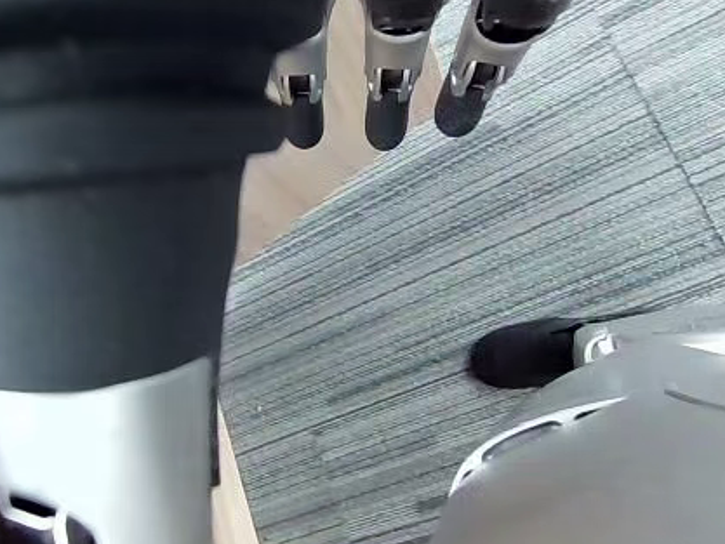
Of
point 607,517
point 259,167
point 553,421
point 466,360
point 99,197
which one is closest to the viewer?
point 99,197

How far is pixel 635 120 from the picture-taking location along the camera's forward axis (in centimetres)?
57.9

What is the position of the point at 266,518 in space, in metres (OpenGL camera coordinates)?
(-0.119, -0.304, -0.639)

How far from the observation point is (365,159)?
2.006 feet

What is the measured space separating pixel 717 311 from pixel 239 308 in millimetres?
524

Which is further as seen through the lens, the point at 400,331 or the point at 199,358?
the point at 400,331

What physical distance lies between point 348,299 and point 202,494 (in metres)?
0.579

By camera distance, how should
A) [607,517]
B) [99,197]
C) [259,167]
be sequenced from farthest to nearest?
1. [259,167]
2. [607,517]
3. [99,197]

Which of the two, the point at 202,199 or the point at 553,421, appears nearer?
the point at 202,199

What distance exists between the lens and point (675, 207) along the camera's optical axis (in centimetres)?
55.7

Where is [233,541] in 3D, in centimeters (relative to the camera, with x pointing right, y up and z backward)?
(-15.5, -32.3, -61.7)

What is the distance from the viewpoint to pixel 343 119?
50.1 centimetres

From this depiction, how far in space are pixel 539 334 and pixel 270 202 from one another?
1.040 ft

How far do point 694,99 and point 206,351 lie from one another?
0.643 meters

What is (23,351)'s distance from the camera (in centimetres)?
4.9

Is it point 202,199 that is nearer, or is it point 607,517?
point 202,199

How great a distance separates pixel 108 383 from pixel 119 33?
0.034 metres

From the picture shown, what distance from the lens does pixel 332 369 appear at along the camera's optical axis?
639 mm

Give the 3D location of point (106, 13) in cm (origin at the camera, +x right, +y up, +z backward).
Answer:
(-2.1, 2.2, -4.1)

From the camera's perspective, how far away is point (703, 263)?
54.5 centimetres

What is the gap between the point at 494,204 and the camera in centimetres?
60.9

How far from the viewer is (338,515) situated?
0.615m

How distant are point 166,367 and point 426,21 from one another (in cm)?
10.5
